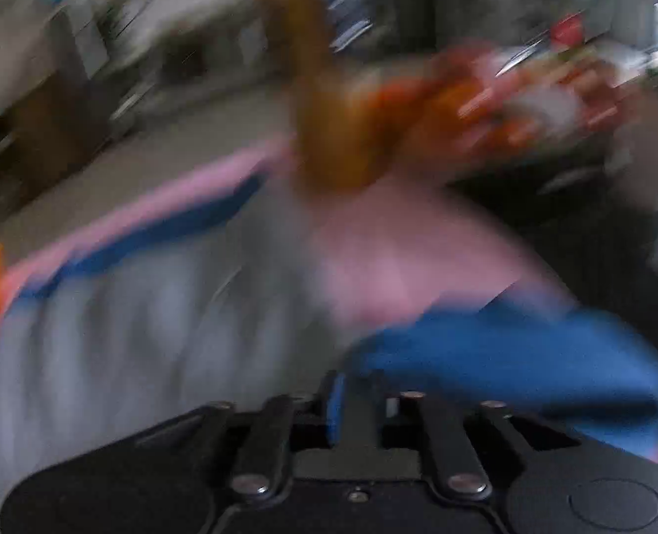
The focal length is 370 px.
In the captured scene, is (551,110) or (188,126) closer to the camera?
(551,110)

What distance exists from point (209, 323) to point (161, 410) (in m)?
0.071

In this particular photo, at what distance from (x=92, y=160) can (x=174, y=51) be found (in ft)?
2.600

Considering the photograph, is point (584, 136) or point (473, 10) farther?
point (473, 10)

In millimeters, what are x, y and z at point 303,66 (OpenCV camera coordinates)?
(-23, -159, 262)

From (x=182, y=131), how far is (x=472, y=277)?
5.920ft

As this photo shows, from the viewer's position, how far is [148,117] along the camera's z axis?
1.886 metres

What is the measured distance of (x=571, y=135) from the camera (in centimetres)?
28.1

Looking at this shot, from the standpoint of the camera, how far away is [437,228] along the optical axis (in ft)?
0.945

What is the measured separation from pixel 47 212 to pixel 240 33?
1368 mm

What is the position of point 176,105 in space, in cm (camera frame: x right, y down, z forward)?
(-91.0, -95.5, 189.7)

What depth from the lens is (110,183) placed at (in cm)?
148.0

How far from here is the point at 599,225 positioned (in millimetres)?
260

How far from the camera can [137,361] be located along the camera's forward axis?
241mm

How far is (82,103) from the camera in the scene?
1601 millimetres

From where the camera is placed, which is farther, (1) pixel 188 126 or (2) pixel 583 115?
(1) pixel 188 126

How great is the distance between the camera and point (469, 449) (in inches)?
2.46
